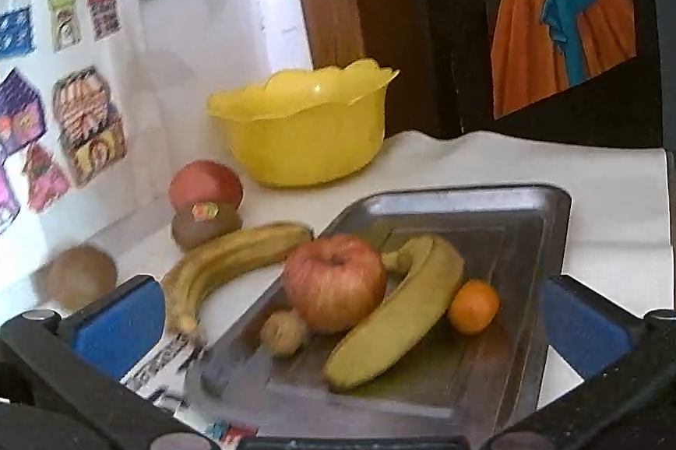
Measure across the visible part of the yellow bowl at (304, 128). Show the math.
Physical size ≈ 16.8 cm
Edge pixels: (228, 137), (384, 116)
Size in the image = √((384 - 228)² + (137 - 116)²) = 157 px
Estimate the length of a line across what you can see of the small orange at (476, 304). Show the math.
Physical size ≈ 3.4 cm
Edge pixels: (458, 330), (490, 285)
Size in the image = √((490 - 458)² + (330 - 285)²) = 55 px
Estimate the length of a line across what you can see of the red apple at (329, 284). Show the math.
Physical size ≈ 6.3 cm
Edge pixels: (296, 310), (373, 250)
Size in the image = √((373 - 296)² + (310 - 250)²) = 98 px
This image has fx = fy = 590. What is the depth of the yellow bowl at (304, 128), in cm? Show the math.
Distance from the camera = focal length · physical size / size in the image = 590 · 16.8 / 157 = 63.1 cm
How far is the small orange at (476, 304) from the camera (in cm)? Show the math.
Distance from the camera = focal length · physical size / size in the image = 590 · 3.4 / 55 = 36.5 cm
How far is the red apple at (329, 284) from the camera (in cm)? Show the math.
Distance from the camera = focal length · physical size / size in the image = 590 · 6.3 / 98 = 37.9 cm
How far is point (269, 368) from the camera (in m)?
0.350
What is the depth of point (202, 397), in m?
0.311
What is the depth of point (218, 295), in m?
0.447
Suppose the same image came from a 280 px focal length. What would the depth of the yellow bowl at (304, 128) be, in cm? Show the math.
Distance from the camera = focal length · physical size / size in the image = 280 · 16.8 / 157 = 30.0 cm
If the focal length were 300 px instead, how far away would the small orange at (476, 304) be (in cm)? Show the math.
Distance from the camera = focal length · physical size / size in the image = 300 · 3.4 / 55 = 18.5 cm
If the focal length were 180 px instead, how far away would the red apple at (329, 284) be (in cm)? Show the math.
Distance from the camera = focal length · physical size / size in the image = 180 · 6.3 / 98 = 11.6 cm
